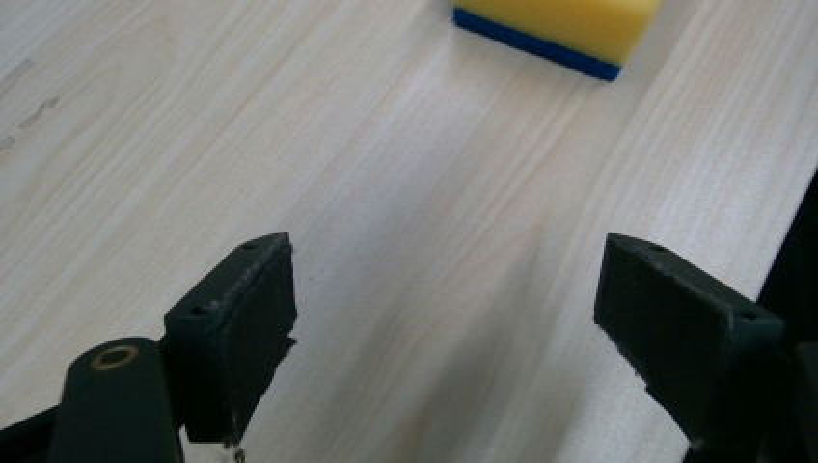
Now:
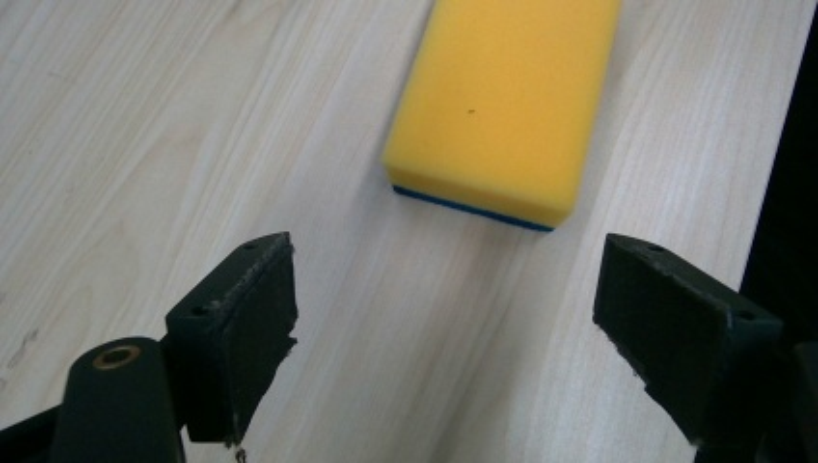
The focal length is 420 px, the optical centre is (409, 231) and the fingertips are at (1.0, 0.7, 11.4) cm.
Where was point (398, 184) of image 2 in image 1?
[460, 4]
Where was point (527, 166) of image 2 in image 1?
out of view
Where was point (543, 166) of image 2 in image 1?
out of view
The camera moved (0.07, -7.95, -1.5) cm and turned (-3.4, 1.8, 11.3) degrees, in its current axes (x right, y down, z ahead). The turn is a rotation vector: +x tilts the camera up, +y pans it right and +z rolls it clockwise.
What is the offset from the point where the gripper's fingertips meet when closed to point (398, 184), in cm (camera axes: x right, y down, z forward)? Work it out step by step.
Same point in image 1: (460, 4)
Lens distortion: small
With the camera's turn undone = (460, 4) rotated by (3.4, -1.8, -11.3) degrees = (399, -33)
Shift in y = -33 - 184 = -217 px
Pixels from centre = -33 - 231 = -264 px
Depth = (focal length * move down - pixels from centre * move ahead) / shift = (420 * (-7.95) - (-264) * (-1.5)) / (-217) = (-3339 - 396) / (-217) = -3735 / (-217) = 17.2 cm
Right of the camera = (x - centre x) * depth / focal length = (398 - 409) * 17.2 / 420 = -0.5 cm
Down from the camera = (y - centre y) * depth / focal length = (184 - 231) * 17.2 / 420 = -1.9 cm
Offset = (right, down, depth) - fingertips = (-0.5, -1.9, 17.2) - (1.0, 0.7, 11.4) = (-1.5, -2.6, 5.8) cm
Is that point where the fingertips would close? no
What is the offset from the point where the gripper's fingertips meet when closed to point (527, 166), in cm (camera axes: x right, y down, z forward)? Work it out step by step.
Same point in image 1: out of view, so can't triangulate
Depth by eye ~ 14.4 cm
Right of the camera = (x - centre x) * depth / focal length = (527 - 409) * 14.4 / 420 = 4.0 cm
Down from the camera = (y - centre y) * depth / focal length = (166 - 231) * 14.4 / 420 = -2.2 cm
Offset = (right, down, depth) - fingertips = (4.0, -2.2, 14.4) - (1.0, 0.7, 11.4) = (3.0, -2.9, 3.0) cm
Is that point where the fingertips would close? no
